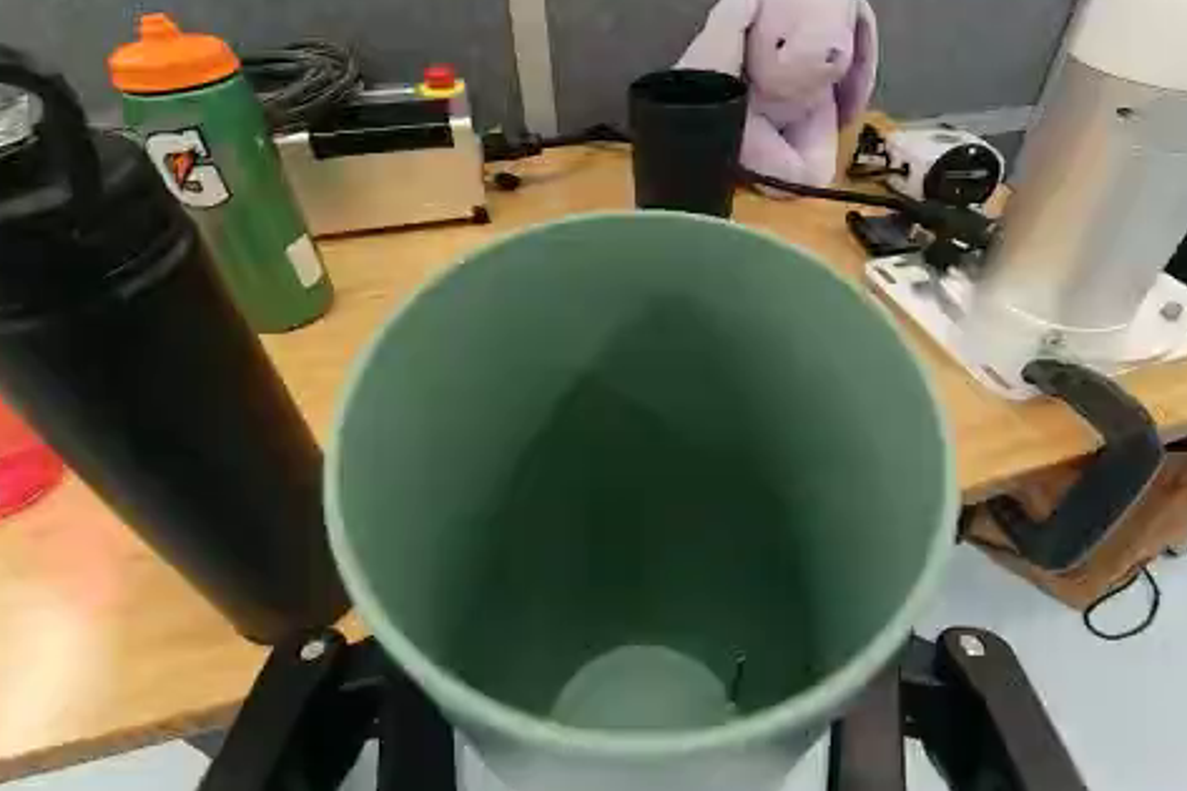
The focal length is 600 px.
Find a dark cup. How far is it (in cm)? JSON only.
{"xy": [688, 111], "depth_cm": 39.3}
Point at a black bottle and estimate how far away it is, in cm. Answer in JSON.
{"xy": [41, 242], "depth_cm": 14.2}
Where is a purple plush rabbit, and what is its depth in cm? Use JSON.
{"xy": [794, 31], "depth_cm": 55.8}
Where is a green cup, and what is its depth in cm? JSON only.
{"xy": [643, 500], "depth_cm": 16.1}
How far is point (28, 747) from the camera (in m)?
0.26
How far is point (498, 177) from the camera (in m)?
0.66
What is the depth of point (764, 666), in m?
0.16
